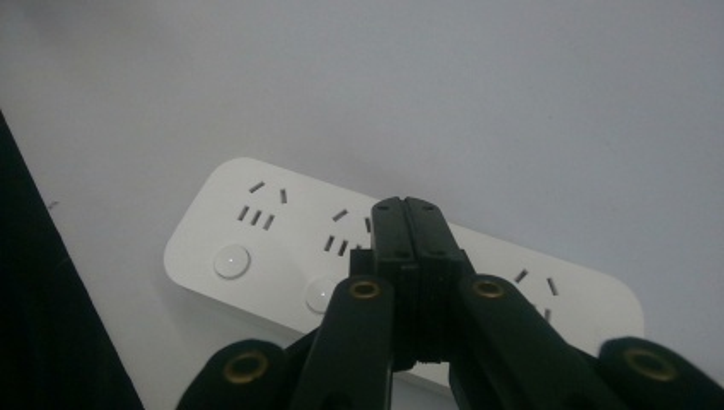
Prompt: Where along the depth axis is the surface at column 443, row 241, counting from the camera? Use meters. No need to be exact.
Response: 0.08 meters

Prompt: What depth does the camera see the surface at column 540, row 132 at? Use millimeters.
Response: 237 millimeters

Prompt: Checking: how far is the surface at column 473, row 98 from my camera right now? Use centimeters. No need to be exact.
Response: 25 centimeters

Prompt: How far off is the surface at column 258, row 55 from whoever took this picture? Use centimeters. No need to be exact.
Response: 26 centimeters

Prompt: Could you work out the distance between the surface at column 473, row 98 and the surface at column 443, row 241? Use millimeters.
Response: 196 millimeters

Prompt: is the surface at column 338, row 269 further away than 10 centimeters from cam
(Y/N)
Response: Y

